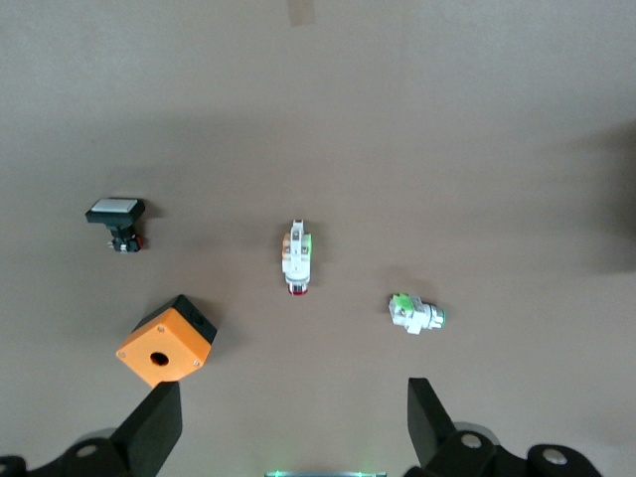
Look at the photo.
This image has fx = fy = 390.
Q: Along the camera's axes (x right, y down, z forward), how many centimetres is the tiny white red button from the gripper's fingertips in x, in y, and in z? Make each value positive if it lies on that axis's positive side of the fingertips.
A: (-1.5, -4.3, 25.3)
